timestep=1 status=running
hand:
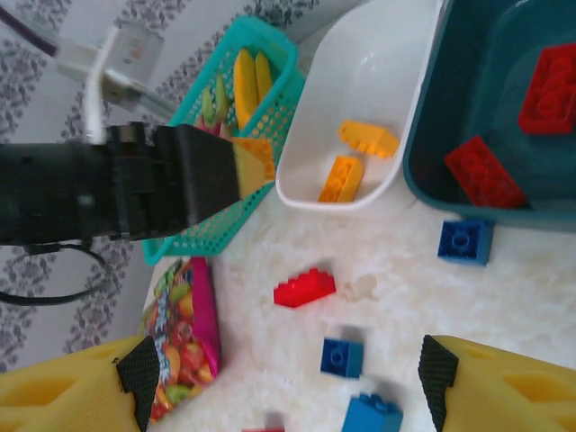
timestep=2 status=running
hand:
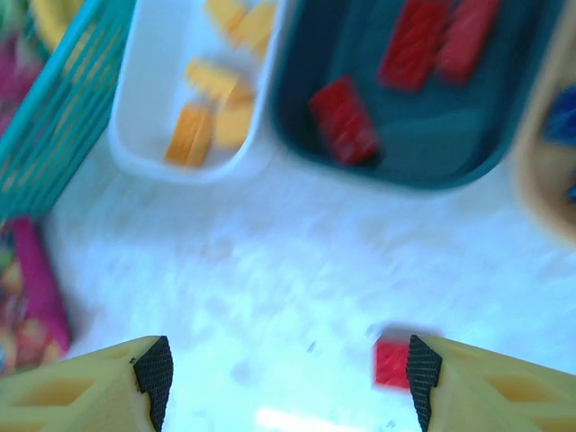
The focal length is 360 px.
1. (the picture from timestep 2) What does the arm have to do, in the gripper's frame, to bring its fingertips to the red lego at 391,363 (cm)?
right 7.5 cm, down 13.3 cm, forward 11.6 cm
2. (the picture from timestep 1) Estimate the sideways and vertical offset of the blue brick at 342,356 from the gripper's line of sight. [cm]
right 4.9 cm, down 17.7 cm
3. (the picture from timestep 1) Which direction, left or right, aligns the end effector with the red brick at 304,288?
right
